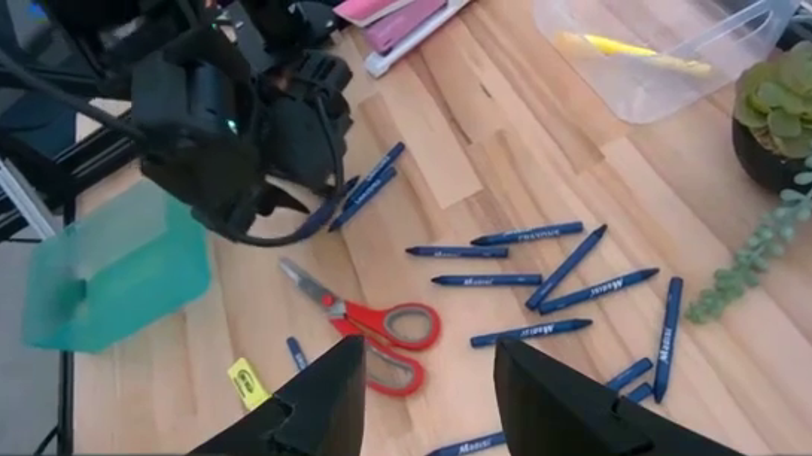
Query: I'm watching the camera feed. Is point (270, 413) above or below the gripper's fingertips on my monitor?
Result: Below
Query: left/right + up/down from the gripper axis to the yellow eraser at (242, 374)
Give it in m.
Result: Left 0.141 metres; down 0.180 metres
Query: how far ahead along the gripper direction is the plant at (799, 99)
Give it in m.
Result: 0.204 metres
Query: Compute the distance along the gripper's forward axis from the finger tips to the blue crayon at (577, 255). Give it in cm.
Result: 25.0 centimetres
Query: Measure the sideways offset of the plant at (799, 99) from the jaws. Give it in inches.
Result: Right 9.1 inches
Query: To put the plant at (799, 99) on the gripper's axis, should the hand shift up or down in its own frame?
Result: Up
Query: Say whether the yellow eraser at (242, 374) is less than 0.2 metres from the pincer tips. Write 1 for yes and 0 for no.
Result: 0
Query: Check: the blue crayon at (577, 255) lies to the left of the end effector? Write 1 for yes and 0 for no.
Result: 0
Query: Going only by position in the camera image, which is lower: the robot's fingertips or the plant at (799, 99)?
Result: The robot's fingertips
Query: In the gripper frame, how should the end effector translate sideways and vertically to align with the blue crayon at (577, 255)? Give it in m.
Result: Right 0.132 metres; down 0.061 metres
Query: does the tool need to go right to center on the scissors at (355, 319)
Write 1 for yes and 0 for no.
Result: 0
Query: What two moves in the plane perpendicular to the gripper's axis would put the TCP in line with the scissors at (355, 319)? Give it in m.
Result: Left 0.039 metres; down 0.126 metres
